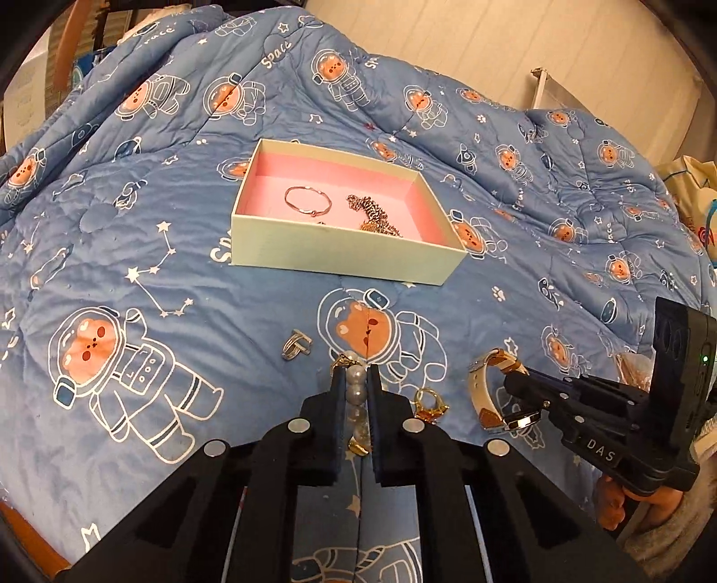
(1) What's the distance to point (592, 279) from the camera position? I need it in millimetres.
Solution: From where the picture was taken, point (592, 279) is about 372 mm away.
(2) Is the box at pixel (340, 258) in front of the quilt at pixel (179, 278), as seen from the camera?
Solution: no
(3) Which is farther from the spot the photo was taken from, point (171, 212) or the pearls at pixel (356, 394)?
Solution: Comparing how far point (171, 212) and the pearls at pixel (356, 394) are from the camera, the farther is point (171, 212).
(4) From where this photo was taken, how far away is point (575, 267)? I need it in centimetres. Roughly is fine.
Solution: The estimated depth of point (575, 267) from the camera is 37 cm.
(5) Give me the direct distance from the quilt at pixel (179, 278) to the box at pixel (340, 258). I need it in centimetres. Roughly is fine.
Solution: As the crow flies, the quilt at pixel (179, 278) to the box at pixel (340, 258) is 13 cm.
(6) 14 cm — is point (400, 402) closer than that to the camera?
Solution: yes
